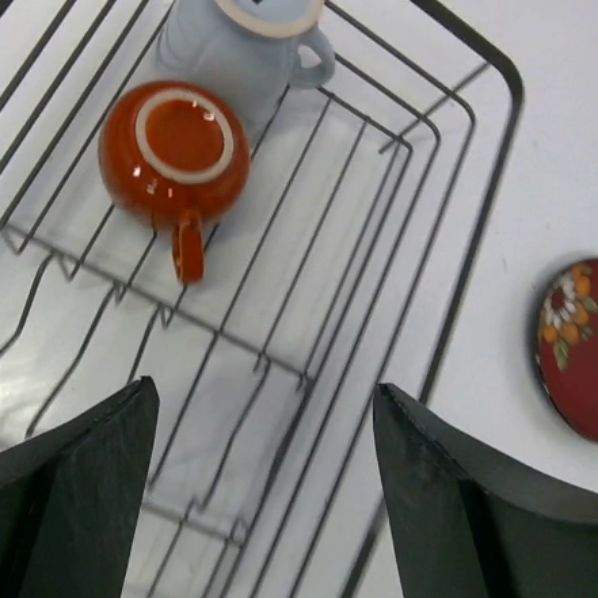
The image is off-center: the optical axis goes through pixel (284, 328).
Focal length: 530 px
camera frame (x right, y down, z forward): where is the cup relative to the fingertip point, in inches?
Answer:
-0.6, -6.5, 4.7
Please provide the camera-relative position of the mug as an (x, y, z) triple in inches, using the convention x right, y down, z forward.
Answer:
-2.2, -3.7, 10.7
